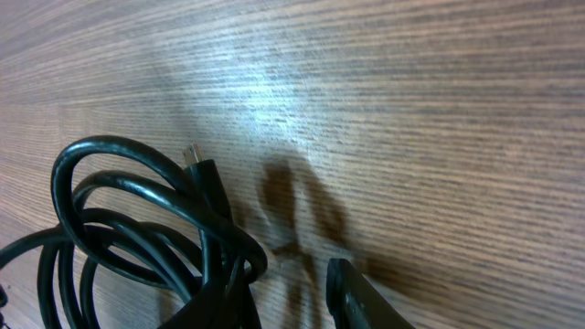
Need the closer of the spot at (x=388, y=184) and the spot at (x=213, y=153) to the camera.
the spot at (x=388, y=184)
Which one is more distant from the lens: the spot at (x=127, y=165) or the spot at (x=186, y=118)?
the spot at (x=127, y=165)
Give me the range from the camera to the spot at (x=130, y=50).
approx. 16.2 centimetres
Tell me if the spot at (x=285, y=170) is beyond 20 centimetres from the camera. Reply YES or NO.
NO
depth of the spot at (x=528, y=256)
approx. 8.0 centimetres
